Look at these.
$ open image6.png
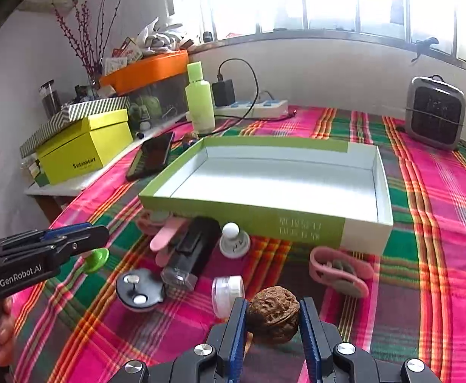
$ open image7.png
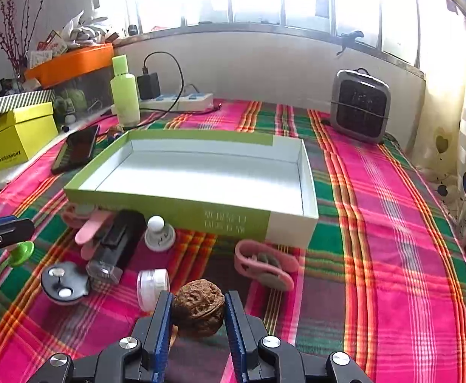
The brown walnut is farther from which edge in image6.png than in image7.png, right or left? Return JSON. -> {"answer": "left"}
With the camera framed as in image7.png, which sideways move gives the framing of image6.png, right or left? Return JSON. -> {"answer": "left"}
